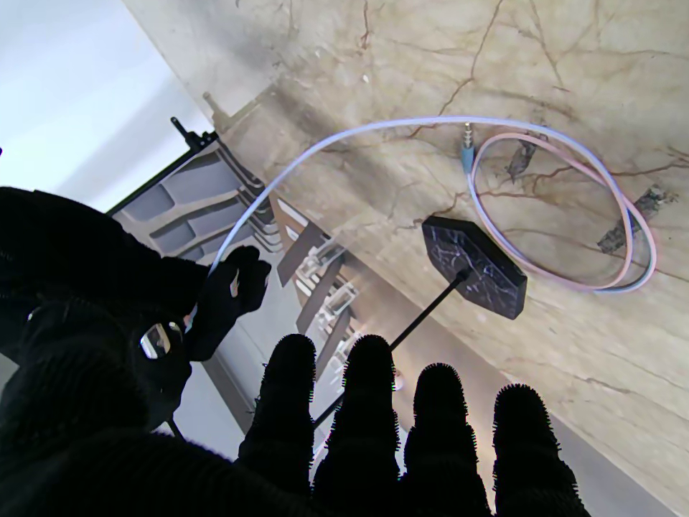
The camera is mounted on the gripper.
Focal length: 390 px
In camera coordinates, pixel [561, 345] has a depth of 28 cm.
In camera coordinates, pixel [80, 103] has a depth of 134 cm.
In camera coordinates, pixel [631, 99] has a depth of 13 cm.
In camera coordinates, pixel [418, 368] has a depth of 54 cm.
